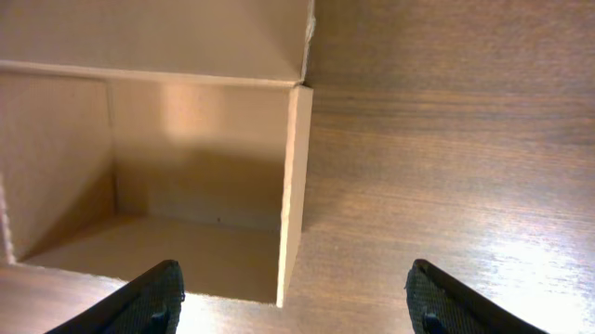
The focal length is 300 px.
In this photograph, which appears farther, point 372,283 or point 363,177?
point 372,283

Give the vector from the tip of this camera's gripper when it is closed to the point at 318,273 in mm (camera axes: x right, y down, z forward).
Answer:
(20, 69, 198)

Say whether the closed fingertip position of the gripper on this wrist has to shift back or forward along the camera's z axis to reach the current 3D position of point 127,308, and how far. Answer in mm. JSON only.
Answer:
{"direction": "back", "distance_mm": 29}

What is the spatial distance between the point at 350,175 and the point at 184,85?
0.541 ft

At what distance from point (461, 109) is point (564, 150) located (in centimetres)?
8.6

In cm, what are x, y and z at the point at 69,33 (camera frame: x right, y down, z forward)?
(-14.0, -8.2, 18.1)

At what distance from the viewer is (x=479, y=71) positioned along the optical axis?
0.229 metres

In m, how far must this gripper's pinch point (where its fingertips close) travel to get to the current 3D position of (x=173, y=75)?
0.133

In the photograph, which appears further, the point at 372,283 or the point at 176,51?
the point at 372,283

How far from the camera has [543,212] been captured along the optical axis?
0.249 metres

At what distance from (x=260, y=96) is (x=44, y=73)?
15.8cm

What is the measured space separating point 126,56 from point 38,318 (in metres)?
0.381

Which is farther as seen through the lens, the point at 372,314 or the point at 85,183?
the point at 372,314

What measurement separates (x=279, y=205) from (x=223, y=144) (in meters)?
0.075

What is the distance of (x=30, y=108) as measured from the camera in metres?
0.210

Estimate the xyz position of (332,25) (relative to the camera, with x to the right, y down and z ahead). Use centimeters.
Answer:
(2.6, -11.2, 23.5)

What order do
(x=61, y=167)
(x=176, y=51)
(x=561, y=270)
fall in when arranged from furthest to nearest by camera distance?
1. (x=561, y=270)
2. (x=61, y=167)
3. (x=176, y=51)

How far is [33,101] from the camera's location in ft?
0.698

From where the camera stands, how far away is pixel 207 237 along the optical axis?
270 mm

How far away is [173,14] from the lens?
0.574 ft

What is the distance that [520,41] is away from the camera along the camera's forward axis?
22.0 centimetres

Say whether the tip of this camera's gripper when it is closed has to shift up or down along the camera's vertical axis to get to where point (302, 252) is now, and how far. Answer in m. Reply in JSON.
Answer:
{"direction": "down", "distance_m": 0.048}

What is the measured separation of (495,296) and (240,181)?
10.13 inches

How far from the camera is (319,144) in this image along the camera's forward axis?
10.23 inches

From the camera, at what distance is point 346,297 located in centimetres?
29.6

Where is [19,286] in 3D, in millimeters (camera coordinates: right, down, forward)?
(-330, 141, 355)

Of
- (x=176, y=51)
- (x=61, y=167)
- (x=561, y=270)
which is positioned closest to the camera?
(x=176, y=51)
